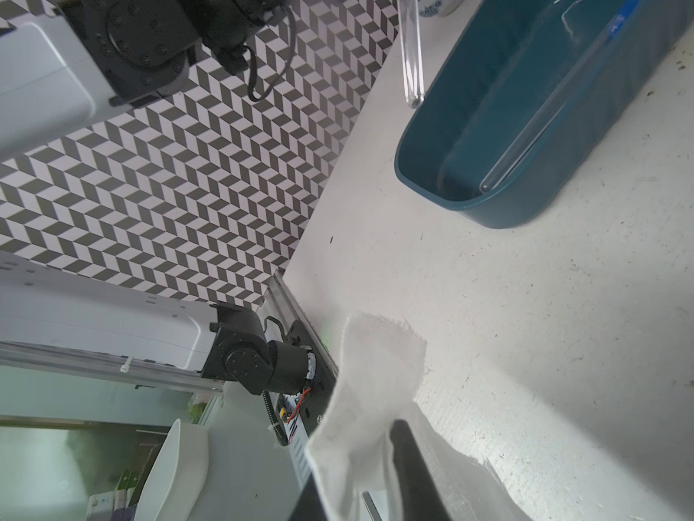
Given the point at (523, 250) and the point at (203, 359), return the one closer to the camera. -> The point at (523, 250)
Checking: how far is the point at (682, 136) from my camera right now? -> 18.8 cm
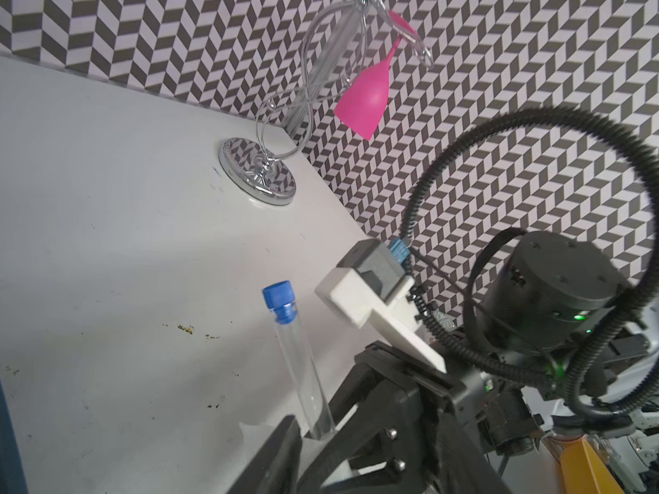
Given the point at (167, 357) and the point at (211, 229), return the one closer to the camera. -> The point at (167, 357)
Checking: how far is the point at (540, 222) from my camera right now? -> 55.6 cm
